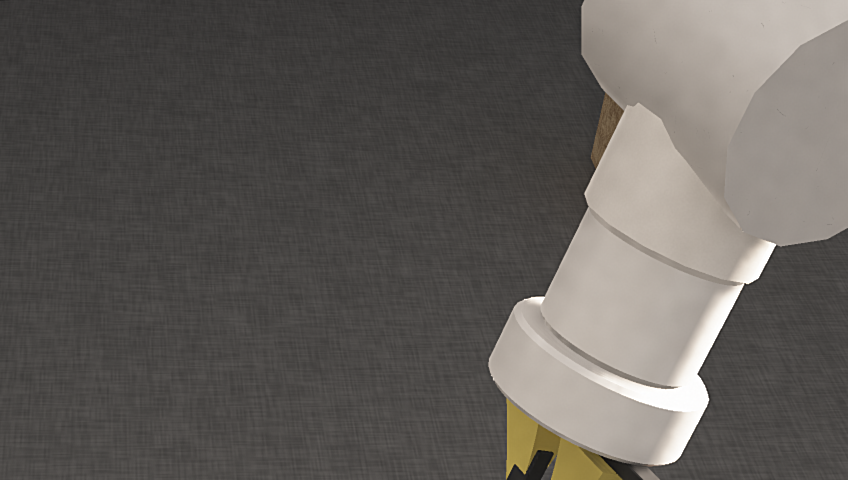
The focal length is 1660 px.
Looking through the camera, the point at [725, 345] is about 2.9m away.
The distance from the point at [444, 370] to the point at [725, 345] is 0.5m.
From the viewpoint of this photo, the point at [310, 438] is 2.6m away.
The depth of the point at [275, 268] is 2.9m.
